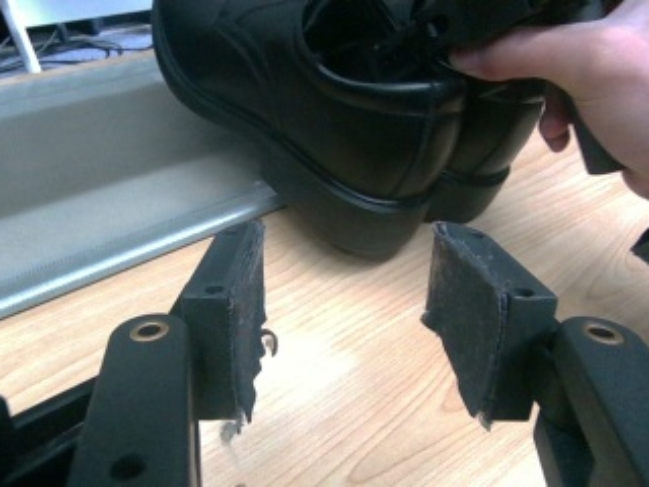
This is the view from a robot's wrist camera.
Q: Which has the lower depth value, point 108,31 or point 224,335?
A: In the comparison between point 108,31 and point 224,335, the closer to the camera is point 224,335.
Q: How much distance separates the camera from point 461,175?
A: The z-distance from the camera to point 461,175 is 275 mm.
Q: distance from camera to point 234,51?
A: As far as I can tell, point 234,51 is 247 mm from the camera.
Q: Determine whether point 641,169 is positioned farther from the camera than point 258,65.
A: no
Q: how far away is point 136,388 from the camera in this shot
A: The z-distance from the camera to point 136,388 is 59 mm.
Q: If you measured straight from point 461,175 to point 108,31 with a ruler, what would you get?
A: The vector from point 461,175 to point 108,31 has a length of 2269 mm.
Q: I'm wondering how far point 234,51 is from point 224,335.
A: The Euclidean distance from point 224,335 to point 234,51 measures 213 mm.
